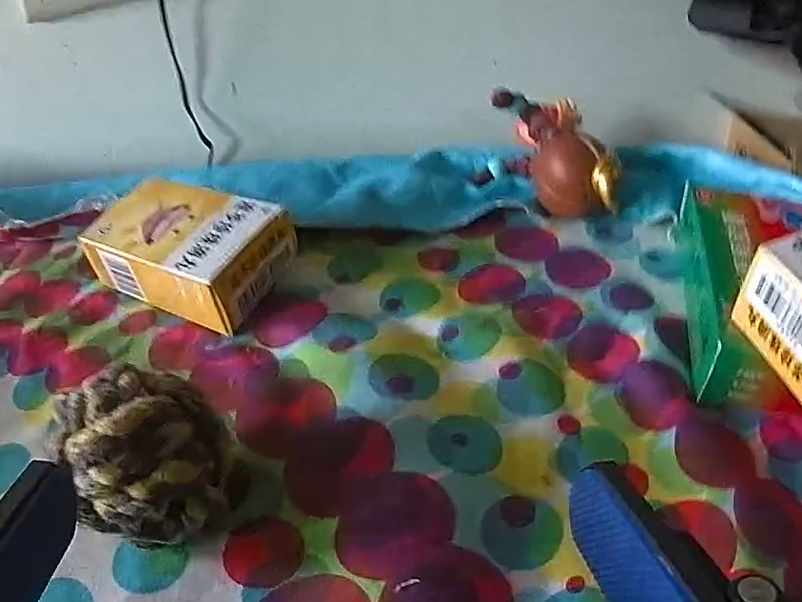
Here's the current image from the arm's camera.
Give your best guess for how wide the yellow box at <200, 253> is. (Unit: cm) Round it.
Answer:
6cm.
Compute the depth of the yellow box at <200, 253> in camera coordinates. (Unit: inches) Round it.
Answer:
9in.
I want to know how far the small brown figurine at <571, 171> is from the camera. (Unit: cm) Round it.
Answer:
25cm.
